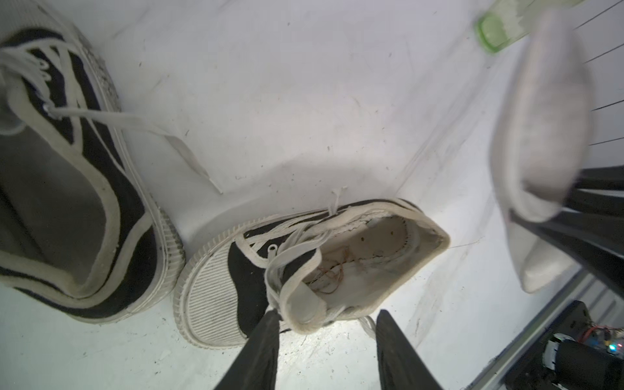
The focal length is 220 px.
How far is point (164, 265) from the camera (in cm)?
16.4
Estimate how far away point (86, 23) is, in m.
0.190
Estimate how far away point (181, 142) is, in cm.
20.5
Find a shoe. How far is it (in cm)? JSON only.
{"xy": [334, 268], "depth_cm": 22.0}
